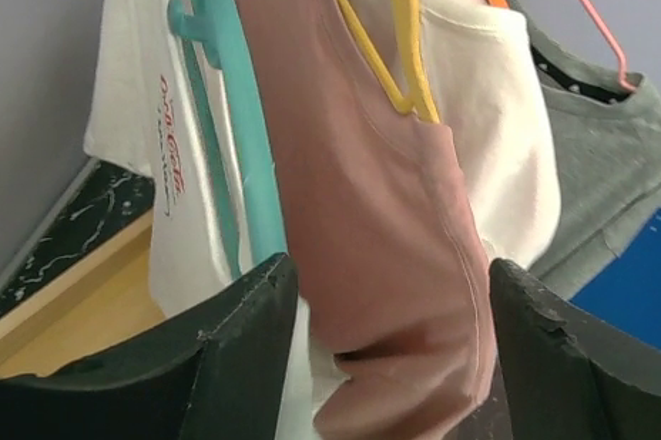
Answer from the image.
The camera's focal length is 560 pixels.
Give the horizontal offset in the image from the fingertips to the white cloth at column 479, row 66.
Answer: right: 4.3 cm
Give the horizontal offset in the image from the fingertips to the grey cloth at column 621, row 145.
Answer: right: 16.3 cm
Give the horizontal offset in the image from the fingertips to the pink t-shirt at column 416, row 252.
Answer: right: 0.8 cm
Determine if the end effector, advanced 13 cm along its pointing direction, would still be short of the grey cloth at column 621, row 145. Write 1 for yes and 0 for no.
Answer: 1
